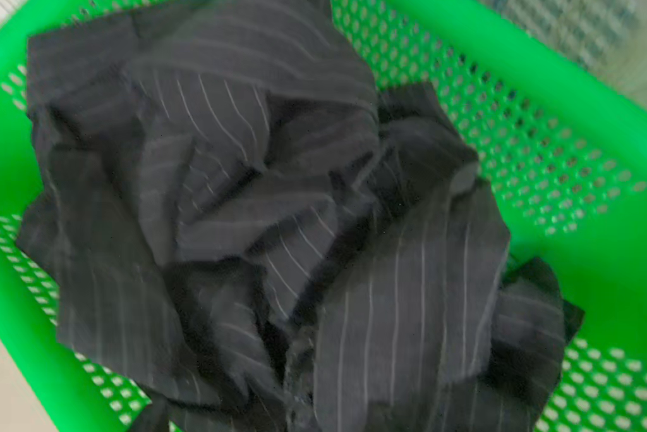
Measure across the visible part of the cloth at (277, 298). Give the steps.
Physical size ≈ 19.3 cm
Opposite edges: (142, 385), (478, 171)
Size in pixels = √((478 − 142)² + (385 − 171)²) = 398 px
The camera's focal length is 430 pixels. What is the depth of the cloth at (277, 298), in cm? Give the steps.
Distance from the camera = focal length × physical size ÷ size in pixels = 430 × 19.3 ÷ 398 = 20.9 cm
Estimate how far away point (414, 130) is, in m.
0.242
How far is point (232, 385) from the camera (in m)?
0.238
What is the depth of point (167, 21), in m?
0.276
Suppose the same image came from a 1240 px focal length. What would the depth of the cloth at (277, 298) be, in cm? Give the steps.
Distance from the camera = focal length × physical size ÷ size in pixels = 1240 × 19.3 ÷ 398 = 60.1 cm
